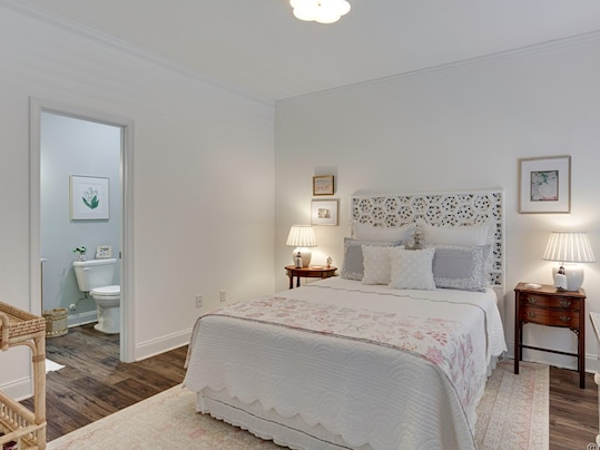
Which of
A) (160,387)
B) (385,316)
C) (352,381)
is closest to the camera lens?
(352,381)

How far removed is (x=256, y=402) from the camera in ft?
7.09

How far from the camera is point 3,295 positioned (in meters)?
2.56

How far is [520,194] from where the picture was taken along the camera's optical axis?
11.0 feet

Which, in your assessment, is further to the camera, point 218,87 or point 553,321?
point 218,87

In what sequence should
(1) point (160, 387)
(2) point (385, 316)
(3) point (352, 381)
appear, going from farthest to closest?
(1) point (160, 387) > (2) point (385, 316) > (3) point (352, 381)

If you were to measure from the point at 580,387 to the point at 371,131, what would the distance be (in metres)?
2.90

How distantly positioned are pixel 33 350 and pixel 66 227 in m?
3.69

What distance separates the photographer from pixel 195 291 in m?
3.92

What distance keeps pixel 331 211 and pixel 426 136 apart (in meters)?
1.33

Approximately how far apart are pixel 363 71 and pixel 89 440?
3.73m

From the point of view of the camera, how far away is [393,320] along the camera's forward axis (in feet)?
7.33

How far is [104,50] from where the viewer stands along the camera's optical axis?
122 inches

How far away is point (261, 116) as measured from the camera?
185 inches

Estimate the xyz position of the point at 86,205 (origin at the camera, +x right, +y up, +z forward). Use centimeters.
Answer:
(-260, 24, 464)

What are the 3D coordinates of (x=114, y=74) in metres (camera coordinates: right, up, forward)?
(-1.55, 1.26, 3.18)

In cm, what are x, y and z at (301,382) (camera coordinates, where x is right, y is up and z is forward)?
(1, -81, 196)

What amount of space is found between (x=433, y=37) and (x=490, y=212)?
5.22ft

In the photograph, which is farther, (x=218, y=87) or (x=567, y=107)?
(x=218, y=87)

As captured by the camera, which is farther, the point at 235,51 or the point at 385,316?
the point at 235,51

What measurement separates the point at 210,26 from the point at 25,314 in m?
2.43

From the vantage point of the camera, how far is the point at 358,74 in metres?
3.91

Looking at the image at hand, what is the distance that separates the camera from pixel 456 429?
5.30 feet
